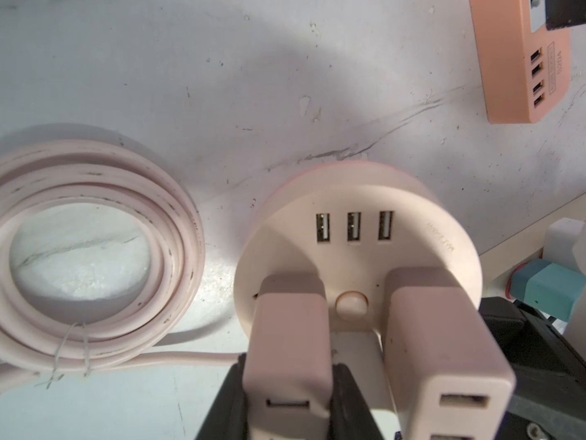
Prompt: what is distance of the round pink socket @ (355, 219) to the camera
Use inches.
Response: 4 inches

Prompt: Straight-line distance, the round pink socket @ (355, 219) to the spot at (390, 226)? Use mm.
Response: 14 millimetres

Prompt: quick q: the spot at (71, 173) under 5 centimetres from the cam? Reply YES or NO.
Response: NO

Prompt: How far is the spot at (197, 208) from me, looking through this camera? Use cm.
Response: 15 centimetres

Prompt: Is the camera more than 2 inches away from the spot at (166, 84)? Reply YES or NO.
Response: YES

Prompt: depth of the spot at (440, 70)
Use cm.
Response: 20 centimetres

